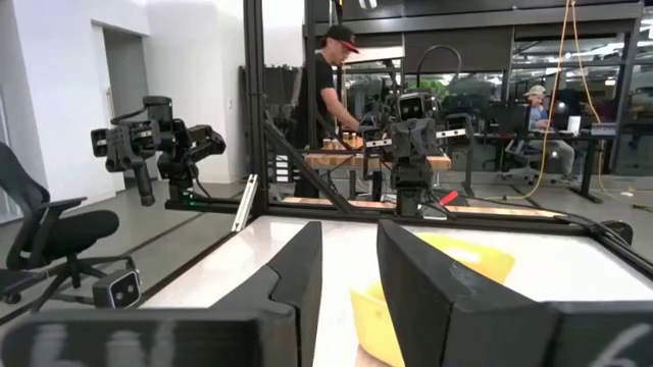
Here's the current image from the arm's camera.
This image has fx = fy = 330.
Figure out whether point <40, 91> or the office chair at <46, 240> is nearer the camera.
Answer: the office chair at <46, 240>
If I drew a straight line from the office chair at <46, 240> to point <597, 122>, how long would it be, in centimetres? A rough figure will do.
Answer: approx. 479 centimetres
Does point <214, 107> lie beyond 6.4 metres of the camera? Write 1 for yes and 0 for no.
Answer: 0
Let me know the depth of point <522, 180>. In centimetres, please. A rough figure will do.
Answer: approx. 421 centimetres
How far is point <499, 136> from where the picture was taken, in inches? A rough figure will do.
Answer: approx. 147 inches
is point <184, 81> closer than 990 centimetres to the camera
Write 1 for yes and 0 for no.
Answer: 1
